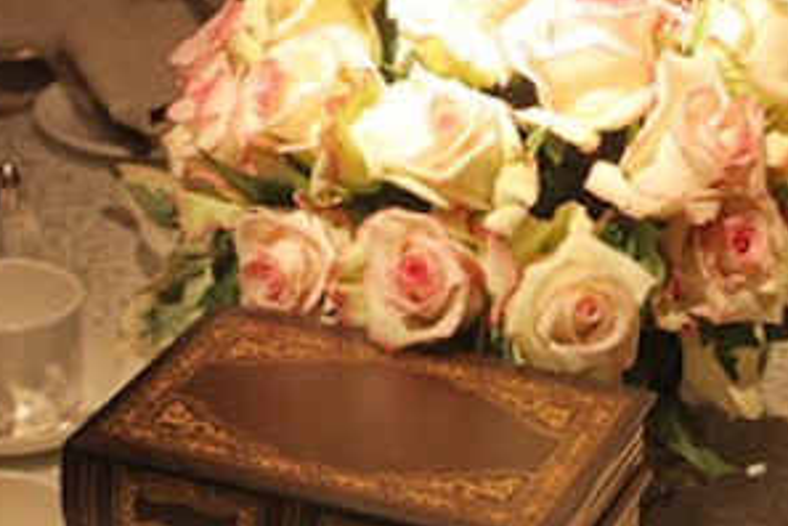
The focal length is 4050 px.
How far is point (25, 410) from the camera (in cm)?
194.1
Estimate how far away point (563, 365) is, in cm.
176.8
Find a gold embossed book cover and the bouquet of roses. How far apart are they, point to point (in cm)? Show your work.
Gold embossed book cover: at (351, 458), depth ~ 167.5 cm
Bouquet of roses: at (524, 136), depth ~ 182.9 cm
Offset in the image plane ~ 15.8 cm
Depth offset = 182.9 - 167.5 = 15.4 cm
Distance = sqrt(offset in the image plane**2 + depth offset**2) = sqrt(15.8**2 + 15.4**2) = 22.1 cm
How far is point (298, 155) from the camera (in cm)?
182.8
